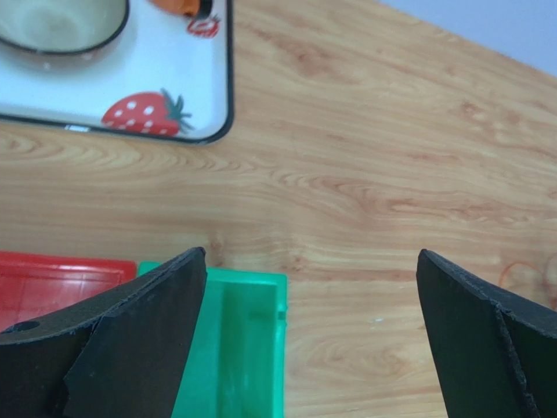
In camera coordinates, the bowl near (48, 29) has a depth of 347 mm.
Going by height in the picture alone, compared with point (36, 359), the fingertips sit higher.
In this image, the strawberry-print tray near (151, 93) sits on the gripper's left.
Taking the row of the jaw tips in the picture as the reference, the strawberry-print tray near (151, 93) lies above it.
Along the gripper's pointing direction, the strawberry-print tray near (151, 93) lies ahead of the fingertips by 264 mm.
